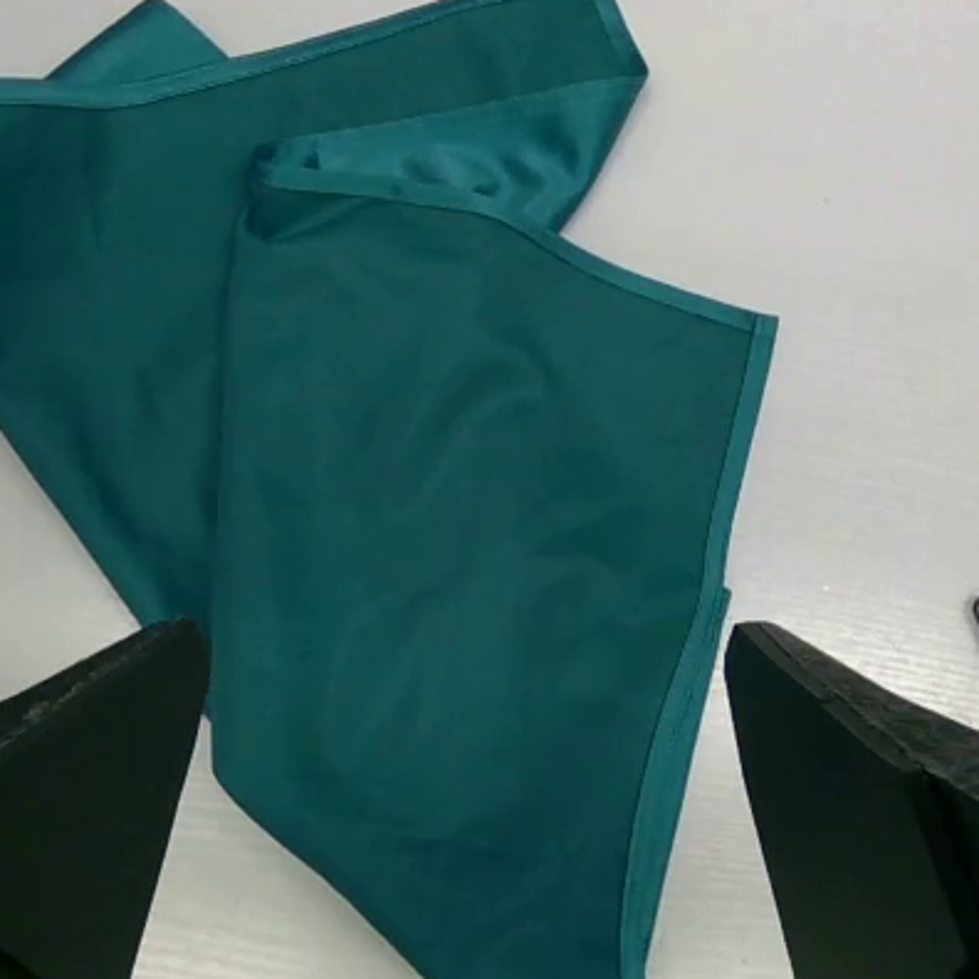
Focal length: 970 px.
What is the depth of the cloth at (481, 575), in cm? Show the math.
Physical span ≈ 37.5 cm
Edge pixels: (220, 53), (654, 920)
Span in pixels = √((654 − 220)² + (920 − 53)²) = 970 px
Distance from the camera = focal length × physical span ÷ span in pixels = 970 × 37.5 ÷ 970 = 37.5 cm
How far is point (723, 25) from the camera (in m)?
0.41
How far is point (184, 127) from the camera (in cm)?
37.9
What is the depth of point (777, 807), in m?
0.13
